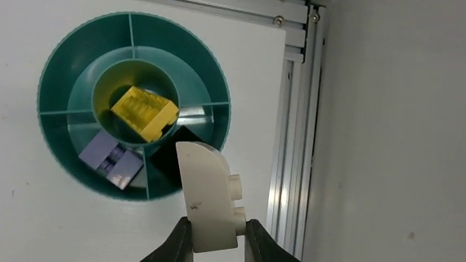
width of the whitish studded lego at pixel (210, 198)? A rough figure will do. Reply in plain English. Best guess: 24 mm.
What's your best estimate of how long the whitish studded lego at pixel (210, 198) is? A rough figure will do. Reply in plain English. That's around 45 mm.
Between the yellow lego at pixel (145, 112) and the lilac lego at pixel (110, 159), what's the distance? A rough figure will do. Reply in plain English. Roughly 70 mm.
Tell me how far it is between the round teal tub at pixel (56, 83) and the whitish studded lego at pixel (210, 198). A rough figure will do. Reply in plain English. Roughly 207 mm.
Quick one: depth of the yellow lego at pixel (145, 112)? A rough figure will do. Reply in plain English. Depth: 242 mm.
